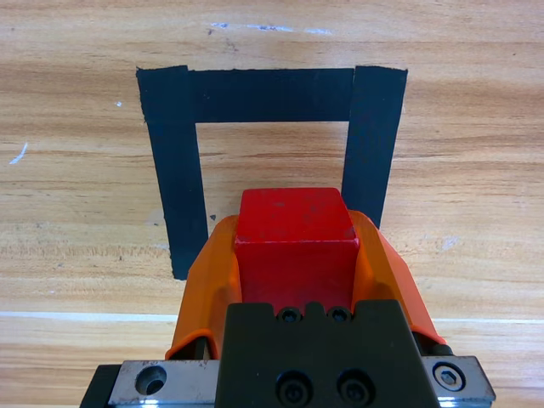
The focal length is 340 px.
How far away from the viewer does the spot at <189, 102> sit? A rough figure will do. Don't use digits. five inches
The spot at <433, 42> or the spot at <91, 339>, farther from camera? the spot at <91, 339>
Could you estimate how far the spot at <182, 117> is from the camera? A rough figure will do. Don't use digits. five inches
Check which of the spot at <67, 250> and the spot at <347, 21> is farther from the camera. the spot at <67, 250>
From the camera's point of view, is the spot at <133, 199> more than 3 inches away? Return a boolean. true
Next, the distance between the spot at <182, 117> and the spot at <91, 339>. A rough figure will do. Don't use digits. six inches
